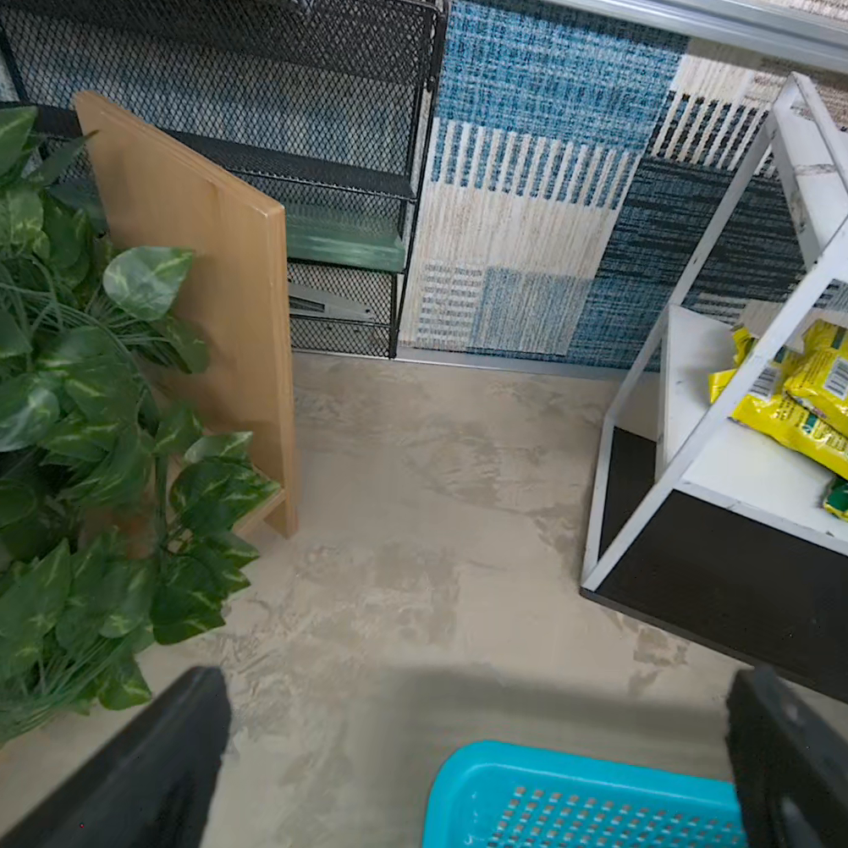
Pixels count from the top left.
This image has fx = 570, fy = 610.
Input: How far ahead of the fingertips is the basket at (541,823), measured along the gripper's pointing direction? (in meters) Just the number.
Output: 0.129
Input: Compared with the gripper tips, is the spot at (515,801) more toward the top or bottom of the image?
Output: bottom
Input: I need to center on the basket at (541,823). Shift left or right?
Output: right
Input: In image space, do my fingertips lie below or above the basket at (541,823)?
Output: above
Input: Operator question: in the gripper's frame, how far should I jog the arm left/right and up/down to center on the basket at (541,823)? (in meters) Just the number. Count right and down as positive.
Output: 0.035, 0.294
